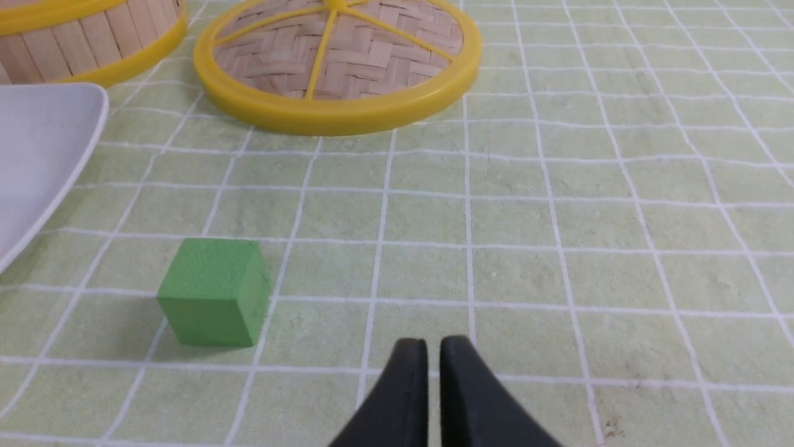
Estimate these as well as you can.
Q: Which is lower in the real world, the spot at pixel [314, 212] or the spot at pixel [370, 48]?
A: the spot at pixel [314, 212]
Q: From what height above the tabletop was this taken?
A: 215 mm
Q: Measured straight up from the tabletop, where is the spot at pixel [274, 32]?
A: 28 mm
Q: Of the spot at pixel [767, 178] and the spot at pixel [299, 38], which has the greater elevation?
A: the spot at pixel [299, 38]
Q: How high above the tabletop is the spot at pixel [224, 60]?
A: 17 mm
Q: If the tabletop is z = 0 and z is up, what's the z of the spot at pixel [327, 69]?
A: 24 mm
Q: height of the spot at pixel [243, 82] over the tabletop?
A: 16 mm
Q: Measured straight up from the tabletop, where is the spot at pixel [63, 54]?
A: 30 mm
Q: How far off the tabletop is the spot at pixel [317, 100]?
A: 16 mm
